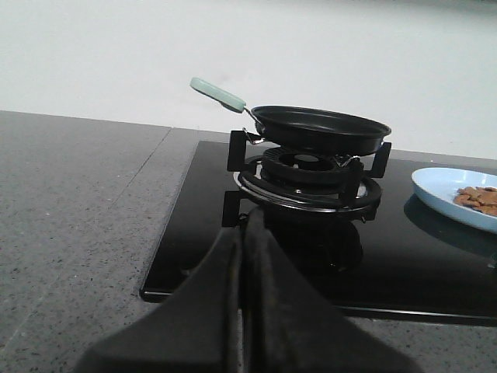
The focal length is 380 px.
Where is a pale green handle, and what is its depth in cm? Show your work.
Pixel: (228, 100)
Edge pixels: (191, 81), (243, 108)
Span in pixels = √((243 − 191)² + (108 − 81)²) = 59 px
True span ≈ 5.9 cm
Depth = focal length × true span / span in pixels = 380 × 5.9 / 59 = 38.0 cm
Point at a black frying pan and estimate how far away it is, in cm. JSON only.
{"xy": [309, 136], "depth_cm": 38.3}
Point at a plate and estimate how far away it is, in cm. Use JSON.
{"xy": [437, 184], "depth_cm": 53.4}
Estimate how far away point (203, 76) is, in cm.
70.0
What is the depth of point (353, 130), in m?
0.51
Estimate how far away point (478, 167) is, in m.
0.69
